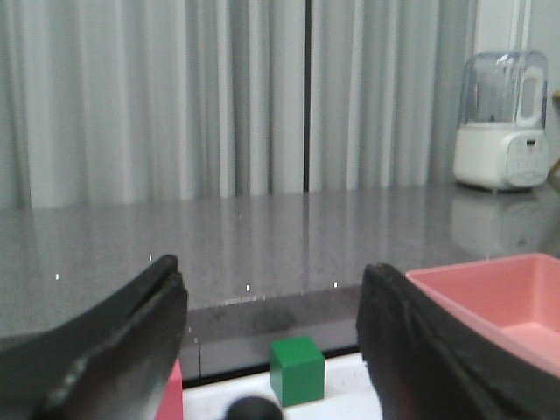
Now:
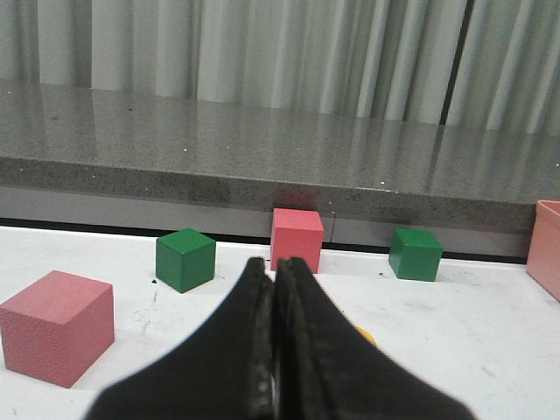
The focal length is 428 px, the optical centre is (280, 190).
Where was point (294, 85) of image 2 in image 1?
[148, 174]
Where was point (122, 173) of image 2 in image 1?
out of view
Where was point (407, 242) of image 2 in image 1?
[285, 361]
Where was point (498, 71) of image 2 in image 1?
[345, 134]
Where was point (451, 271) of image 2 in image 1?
[340, 378]
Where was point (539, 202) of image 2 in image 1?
[407, 275]
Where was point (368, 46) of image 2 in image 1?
[220, 126]
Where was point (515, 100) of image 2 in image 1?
[366, 158]
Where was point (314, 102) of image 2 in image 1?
[173, 189]
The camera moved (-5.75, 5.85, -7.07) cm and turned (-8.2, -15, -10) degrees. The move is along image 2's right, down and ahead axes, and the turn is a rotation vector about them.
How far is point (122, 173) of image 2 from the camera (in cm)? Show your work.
Same point in image 1: out of view, so can't triangulate
Depth by eye ≈ 56.1 cm
